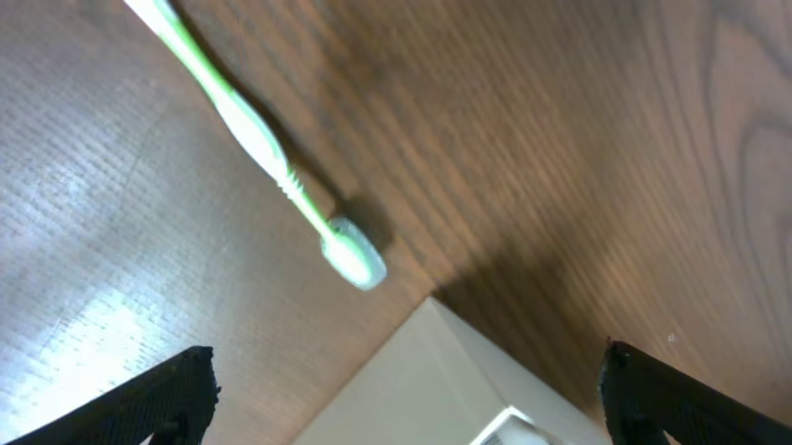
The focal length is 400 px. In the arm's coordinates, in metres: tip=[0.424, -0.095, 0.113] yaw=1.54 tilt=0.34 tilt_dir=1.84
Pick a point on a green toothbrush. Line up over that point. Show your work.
Green toothbrush: pixel (353, 257)
Spot straight below the gripper: (325, 220)
Gap right in the image: about 0.012 m
Gap up in the image: about -0.019 m
Image right, in the arm's axes = (cos(yaw), sin(yaw)) = (cos(1.54), sin(1.54)) = (0.031, 1.000)
Image up, in the arm's axes = (-sin(yaw), cos(yaw)) = (-1.000, 0.031)
Move = gap right * image right + gap up * image up = 0.012 * (0.031, 1.000) + (-0.019) * (-1.000, 0.031) = (0.019, 0.011) m
Target = tip + move = (0.424, -0.095) + (0.019, 0.011) = (0.443, -0.084) m
Length of the move = sqrt(0.019^2 + 0.011^2) = 0.022 m
Lined up before moving (within 0.02 m)? 0.022 >= 0.02, so no
